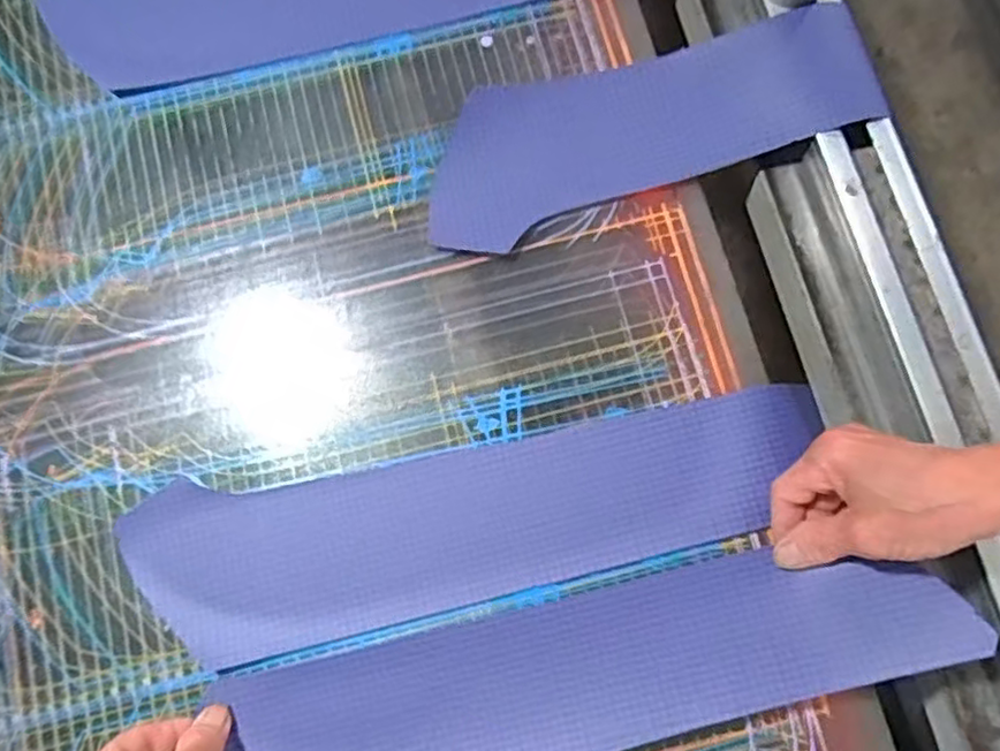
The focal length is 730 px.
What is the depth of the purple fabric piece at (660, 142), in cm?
50.3
